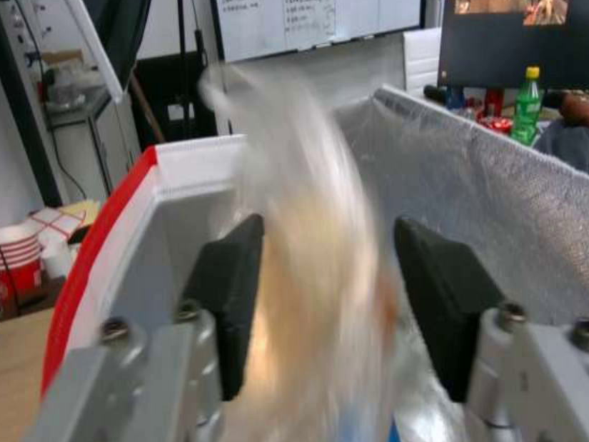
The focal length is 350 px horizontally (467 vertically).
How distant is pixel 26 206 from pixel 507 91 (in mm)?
1518

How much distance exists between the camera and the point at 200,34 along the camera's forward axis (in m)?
2.28

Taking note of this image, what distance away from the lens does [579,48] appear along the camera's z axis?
3.105 feet

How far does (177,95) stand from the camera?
96.40 inches

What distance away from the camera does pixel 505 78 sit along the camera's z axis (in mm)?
1017

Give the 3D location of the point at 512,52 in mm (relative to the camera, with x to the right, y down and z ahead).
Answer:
(635, -368, 991)

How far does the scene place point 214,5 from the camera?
213.7 cm

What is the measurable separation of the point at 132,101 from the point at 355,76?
1622mm

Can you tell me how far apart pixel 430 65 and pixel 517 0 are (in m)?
0.68

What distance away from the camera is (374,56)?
2.68 m

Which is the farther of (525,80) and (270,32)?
(270,32)

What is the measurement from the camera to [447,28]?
1.03 m

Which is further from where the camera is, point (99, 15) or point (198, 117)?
point (198, 117)

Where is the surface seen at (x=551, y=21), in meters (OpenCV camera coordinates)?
(0.715, -0.417, 0.944)

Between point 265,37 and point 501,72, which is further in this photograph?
point 265,37

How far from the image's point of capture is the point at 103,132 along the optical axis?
1.75 meters

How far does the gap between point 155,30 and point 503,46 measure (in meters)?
2.10
